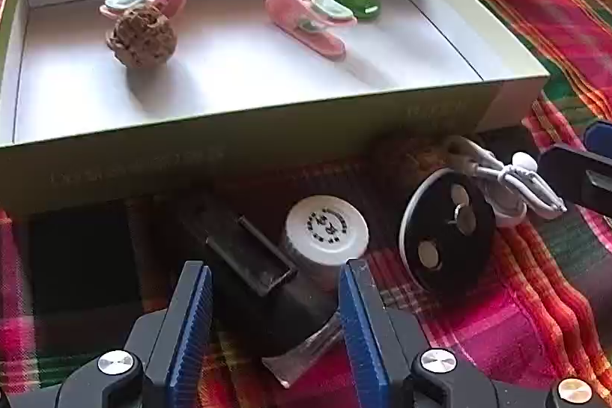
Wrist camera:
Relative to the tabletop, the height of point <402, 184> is 0.6 inches.
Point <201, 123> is 1.3 inches above the tabletop.
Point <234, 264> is 0.7 inches above the tabletop.
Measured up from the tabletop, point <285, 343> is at 0.6 inches.
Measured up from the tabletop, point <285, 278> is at 0.8 inches.
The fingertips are 0.7 inches off the tabletop.
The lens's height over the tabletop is 5.4 inches.
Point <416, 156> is 0.9 inches above the tabletop.
